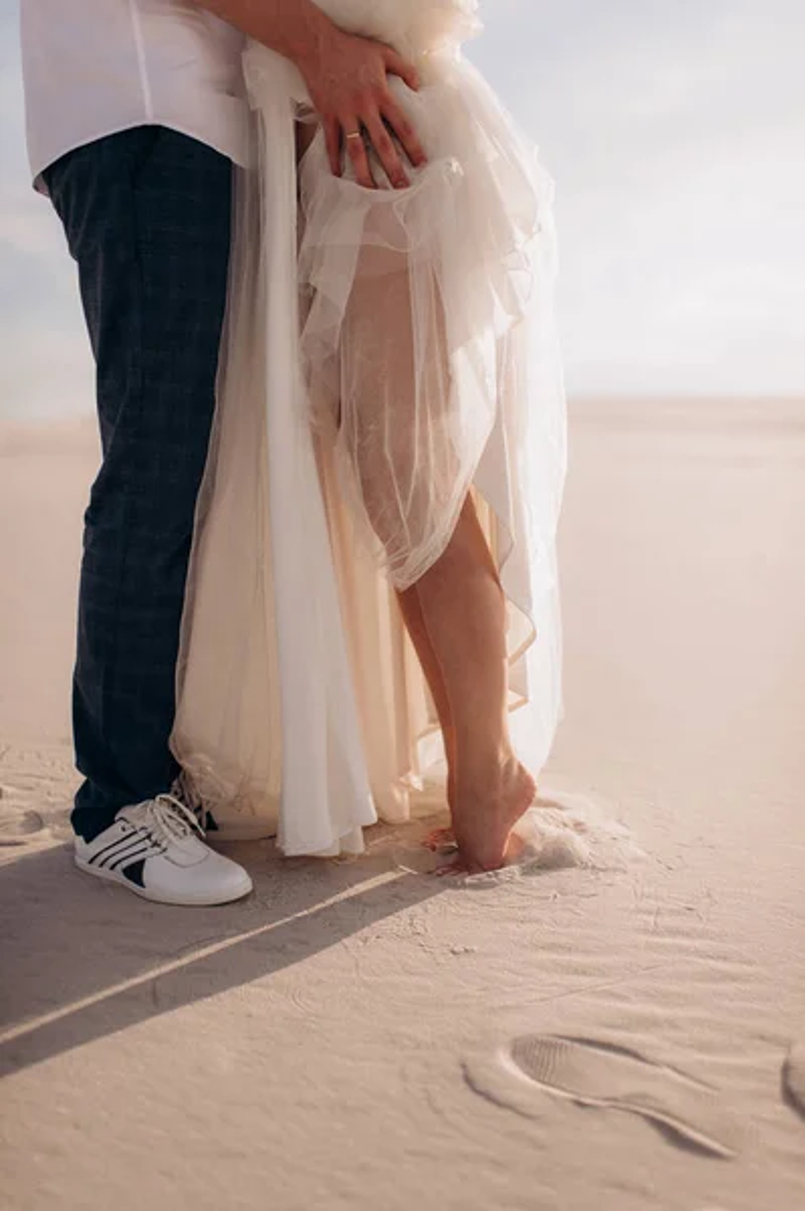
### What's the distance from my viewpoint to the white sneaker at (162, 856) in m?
2.51

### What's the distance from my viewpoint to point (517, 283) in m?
2.46

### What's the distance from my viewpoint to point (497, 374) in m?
2.55

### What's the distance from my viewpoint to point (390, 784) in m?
2.75

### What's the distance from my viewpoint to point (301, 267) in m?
2.49

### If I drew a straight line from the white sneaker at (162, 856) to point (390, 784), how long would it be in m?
0.39

